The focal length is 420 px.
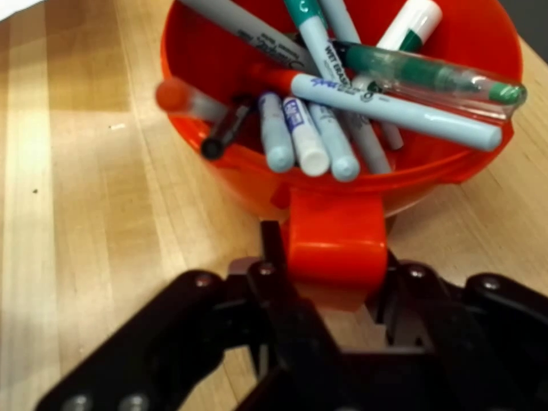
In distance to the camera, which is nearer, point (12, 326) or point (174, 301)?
point (174, 301)

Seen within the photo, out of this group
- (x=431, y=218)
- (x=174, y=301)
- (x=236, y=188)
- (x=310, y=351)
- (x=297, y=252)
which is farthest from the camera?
(x=431, y=218)

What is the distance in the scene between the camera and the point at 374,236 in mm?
133

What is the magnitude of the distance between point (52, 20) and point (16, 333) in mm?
248

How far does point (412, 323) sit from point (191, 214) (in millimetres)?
141

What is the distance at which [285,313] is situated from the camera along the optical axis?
0.098 m

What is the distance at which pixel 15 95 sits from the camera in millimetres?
272

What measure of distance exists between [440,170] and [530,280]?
0.100 meters

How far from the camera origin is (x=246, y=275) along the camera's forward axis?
0.124m

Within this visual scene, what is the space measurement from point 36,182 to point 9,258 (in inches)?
1.90

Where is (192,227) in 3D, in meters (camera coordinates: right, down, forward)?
(-0.043, 0.012, 0.218)

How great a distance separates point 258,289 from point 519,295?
0.230 ft

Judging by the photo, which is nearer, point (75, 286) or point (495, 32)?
point (495, 32)

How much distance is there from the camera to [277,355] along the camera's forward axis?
0.087m

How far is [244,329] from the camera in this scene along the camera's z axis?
0.390 ft

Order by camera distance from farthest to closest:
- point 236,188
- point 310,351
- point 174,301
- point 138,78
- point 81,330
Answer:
1. point 138,78
2. point 81,330
3. point 236,188
4. point 174,301
5. point 310,351

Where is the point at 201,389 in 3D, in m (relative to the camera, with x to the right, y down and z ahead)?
(-0.031, 0.079, 0.179)

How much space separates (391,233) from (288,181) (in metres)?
0.098

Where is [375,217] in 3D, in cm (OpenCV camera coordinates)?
(3.2, 0.4, 13.7)

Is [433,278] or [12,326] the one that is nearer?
[433,278]

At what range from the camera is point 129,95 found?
270mm

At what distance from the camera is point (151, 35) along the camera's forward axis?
0.995 feet

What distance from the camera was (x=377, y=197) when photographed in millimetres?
142
